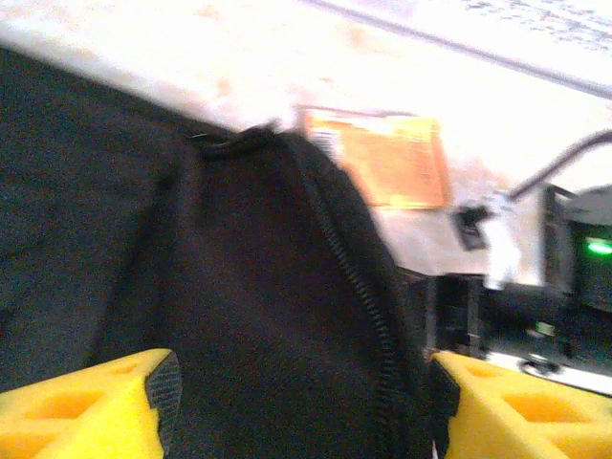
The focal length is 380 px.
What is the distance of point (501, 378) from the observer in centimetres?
7.6

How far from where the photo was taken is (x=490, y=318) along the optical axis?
0.278m

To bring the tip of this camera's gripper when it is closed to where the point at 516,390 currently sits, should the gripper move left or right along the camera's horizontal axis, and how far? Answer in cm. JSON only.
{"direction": "right", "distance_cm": 4.1}

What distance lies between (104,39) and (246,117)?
15.9 cm

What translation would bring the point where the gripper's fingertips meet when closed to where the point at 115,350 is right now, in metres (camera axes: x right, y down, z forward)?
(-0.130, 0.048, 0.167)

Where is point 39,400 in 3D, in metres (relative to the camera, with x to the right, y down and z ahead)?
(-0.047, 0.030, 0.068)

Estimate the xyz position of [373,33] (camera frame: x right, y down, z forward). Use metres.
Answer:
(0.101, -0.273, 0.512)

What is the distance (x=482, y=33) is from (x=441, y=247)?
0.370m

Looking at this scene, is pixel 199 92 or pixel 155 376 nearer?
pixel 155 376

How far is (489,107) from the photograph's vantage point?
21.46 inches

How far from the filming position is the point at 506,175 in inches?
20.12

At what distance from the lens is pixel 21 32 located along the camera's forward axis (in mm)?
349

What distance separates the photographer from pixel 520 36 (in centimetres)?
58.0

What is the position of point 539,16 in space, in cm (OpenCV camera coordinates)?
(35.4, -31.8, 54.9)

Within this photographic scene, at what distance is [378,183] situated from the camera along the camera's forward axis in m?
0.407

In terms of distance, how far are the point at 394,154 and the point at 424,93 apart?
0.145 metres

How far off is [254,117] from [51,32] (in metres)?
0.209

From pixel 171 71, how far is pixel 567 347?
42.1 cm

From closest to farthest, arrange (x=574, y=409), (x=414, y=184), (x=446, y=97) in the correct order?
(x=574, y=409), (x=414, y=184), (x=446, y=97)

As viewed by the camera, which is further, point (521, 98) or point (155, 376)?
point (521, 98)

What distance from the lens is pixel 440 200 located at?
1.418ft

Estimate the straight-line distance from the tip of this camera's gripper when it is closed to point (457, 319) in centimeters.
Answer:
22.7

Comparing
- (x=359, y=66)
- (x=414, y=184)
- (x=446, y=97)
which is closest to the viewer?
(x=414, y=184)

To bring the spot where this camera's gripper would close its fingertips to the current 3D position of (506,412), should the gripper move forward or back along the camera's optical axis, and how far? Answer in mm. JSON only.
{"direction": "back", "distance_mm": 30}

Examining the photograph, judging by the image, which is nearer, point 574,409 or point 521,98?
point 574,409

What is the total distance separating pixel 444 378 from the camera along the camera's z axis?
8.4cm

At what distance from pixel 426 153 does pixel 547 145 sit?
260 millimetres
